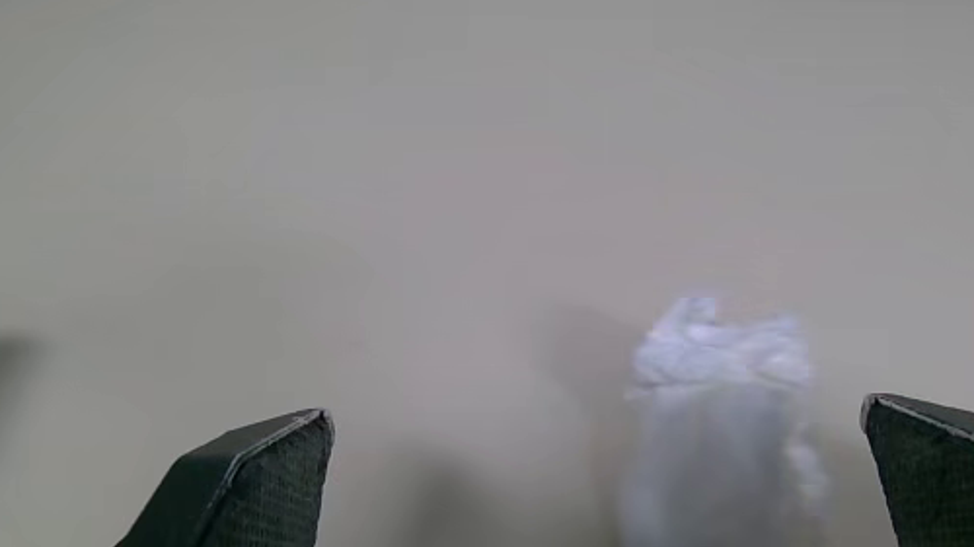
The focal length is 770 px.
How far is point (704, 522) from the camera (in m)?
0.11
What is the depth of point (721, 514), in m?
0.11
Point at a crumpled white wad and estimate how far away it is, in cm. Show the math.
Position in the image: (721, 489)
Opposite edges: (623, 464), (829, 484)
Apparent span = √((829 - 623)² + (484 - 464)²) = 207 px
Real span ≈ 3.2 cm
Depth = focal length × real span / apparent span = 770 × 3.2 / 207 = 11.9 cm
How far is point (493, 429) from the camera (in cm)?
14.0
